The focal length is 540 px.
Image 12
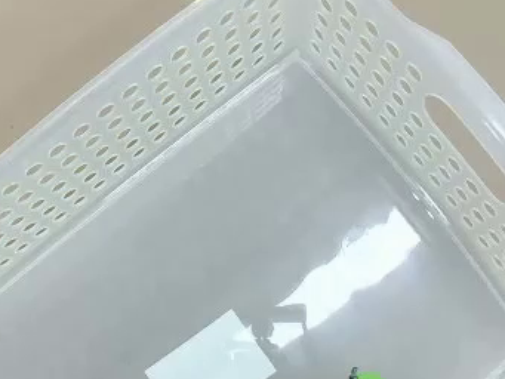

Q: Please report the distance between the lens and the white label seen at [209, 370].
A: Approximately 24.0 centimetres.
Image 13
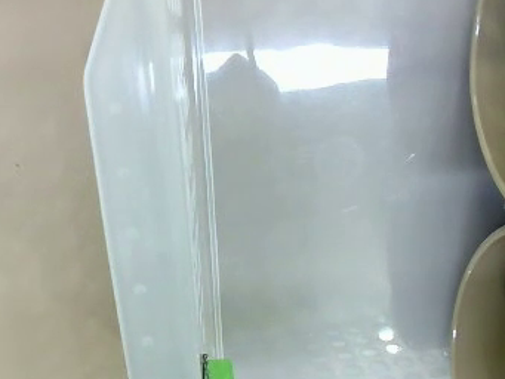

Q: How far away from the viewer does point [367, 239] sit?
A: Approximately 18.0 centimetres.
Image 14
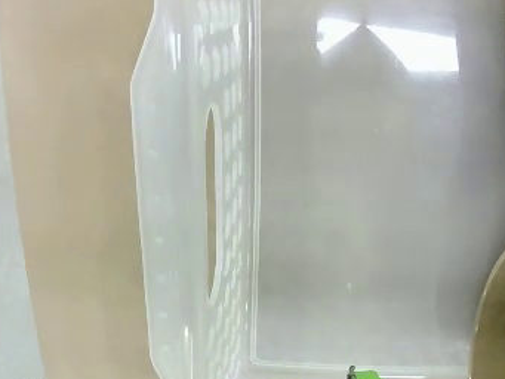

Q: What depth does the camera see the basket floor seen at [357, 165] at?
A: Approximately 22.5 centimetres.
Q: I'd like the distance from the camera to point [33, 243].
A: Approximately 23.4 centimetres.
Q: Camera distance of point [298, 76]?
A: Approximately 21.6 centimetres.
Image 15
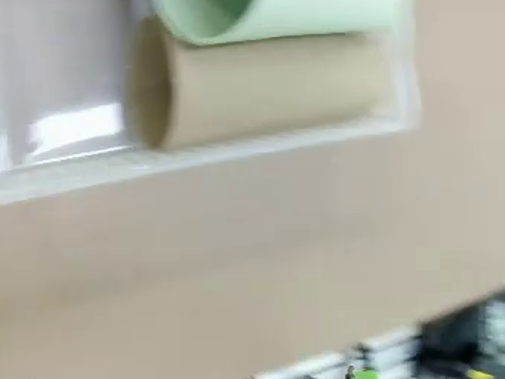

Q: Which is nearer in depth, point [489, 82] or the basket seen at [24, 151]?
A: The basket seen at [24, 151].
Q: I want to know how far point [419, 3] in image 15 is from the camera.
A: Approximately 53.4 centimetres.
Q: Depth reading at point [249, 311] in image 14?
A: Approximately 24.6 centimetres.
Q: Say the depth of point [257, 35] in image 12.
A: Approximately 23.7 centimetres.
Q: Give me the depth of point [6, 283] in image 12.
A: Approximately 23.8 centimetres.
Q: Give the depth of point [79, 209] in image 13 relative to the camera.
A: Approximately 16.0 centimetres.
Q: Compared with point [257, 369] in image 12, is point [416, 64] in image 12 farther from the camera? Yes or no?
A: No.
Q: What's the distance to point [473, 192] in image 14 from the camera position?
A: Approximately 22.9 centimetres.
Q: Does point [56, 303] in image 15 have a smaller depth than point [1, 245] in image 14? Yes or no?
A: Yes.
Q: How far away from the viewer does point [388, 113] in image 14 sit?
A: Approximately 21.9 centimetres.
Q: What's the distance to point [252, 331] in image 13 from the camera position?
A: Approximately 18.3 centimetres.
